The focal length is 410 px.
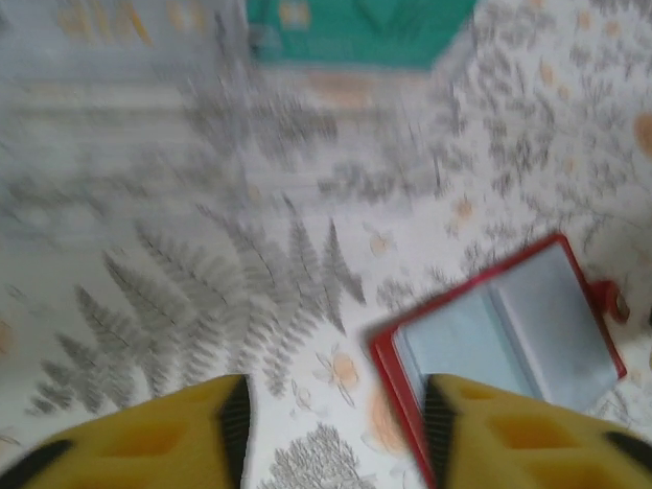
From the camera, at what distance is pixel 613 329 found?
26.9cm

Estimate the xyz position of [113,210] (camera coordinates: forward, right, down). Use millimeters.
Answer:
(188, -98, -16)

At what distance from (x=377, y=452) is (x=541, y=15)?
12.58 inches

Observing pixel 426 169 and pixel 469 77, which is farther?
pixel 469 77

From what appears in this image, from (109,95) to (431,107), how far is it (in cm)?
18.0

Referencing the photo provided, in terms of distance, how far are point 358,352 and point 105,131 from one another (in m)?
0.17

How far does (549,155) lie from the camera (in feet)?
0.91

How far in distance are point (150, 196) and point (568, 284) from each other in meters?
0.25

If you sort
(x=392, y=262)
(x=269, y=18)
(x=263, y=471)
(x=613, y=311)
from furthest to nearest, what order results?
(x=613, y=311) → (x=392, y=262) → (x=263, y=471) → (x=269, y=18)

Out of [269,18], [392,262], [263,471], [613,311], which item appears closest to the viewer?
[269,18]

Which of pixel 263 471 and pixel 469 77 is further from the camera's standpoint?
pixel 469 77

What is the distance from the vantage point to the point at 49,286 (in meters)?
0.17

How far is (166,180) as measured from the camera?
0.20 meters

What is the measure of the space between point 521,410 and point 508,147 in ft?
0.77

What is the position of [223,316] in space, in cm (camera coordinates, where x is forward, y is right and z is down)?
(19.5, -4.9, 3.4)

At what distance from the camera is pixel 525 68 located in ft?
0.93

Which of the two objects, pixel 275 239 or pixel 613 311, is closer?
pixel 275 239

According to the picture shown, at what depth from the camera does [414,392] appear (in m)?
0.21

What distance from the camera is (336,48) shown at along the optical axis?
0.17 meters

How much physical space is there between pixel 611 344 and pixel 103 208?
30.4 cm

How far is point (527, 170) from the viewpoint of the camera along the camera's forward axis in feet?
0.88

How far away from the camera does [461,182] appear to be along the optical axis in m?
0.25

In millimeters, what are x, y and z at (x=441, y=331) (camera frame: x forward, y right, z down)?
(218, 62, 47)
